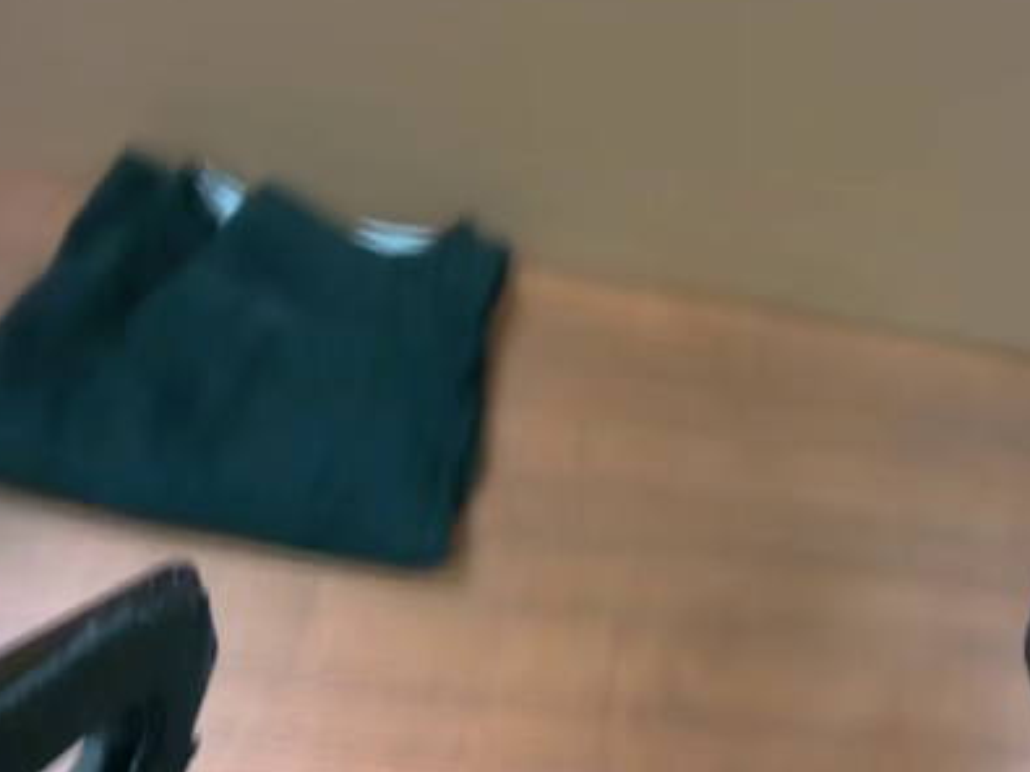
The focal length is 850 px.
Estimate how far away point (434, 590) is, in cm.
46.6
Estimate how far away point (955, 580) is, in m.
0.555
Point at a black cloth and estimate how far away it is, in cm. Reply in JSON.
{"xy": [222, 382], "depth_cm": 49.3}
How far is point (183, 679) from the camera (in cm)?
9.0
